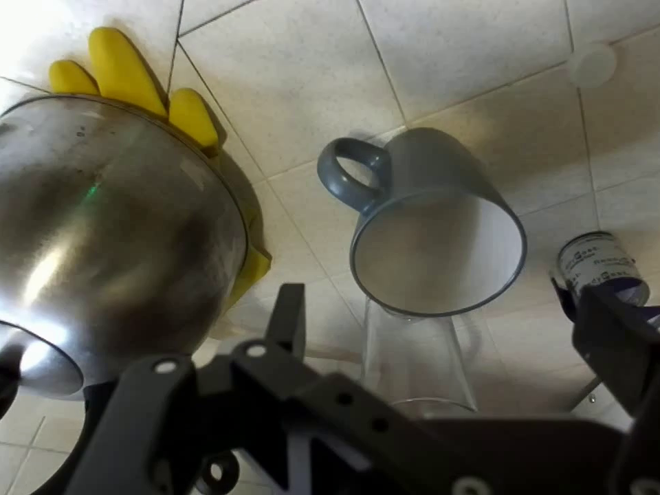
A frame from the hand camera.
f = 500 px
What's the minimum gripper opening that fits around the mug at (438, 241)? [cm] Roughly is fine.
8 cm.

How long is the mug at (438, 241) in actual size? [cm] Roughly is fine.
12 cm.

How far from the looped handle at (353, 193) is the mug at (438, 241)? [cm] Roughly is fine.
6 cm.

